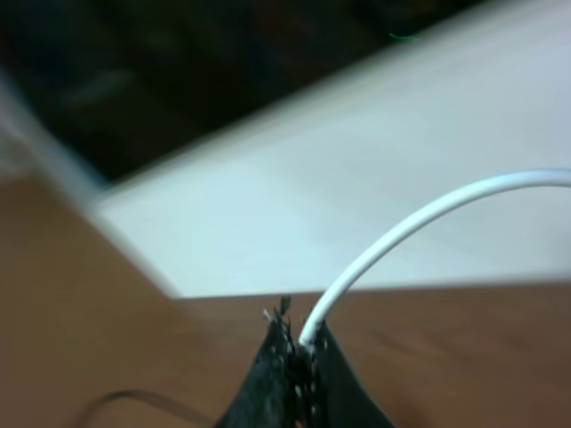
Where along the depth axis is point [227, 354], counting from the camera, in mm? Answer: Approximately 818 millimeters
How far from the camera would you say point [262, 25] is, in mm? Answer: Approximately 554 millimeters
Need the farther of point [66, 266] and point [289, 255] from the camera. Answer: Point [66, 266]
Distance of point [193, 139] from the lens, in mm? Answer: Approximately 749 millimeters
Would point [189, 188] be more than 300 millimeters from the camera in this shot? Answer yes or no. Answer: Yes
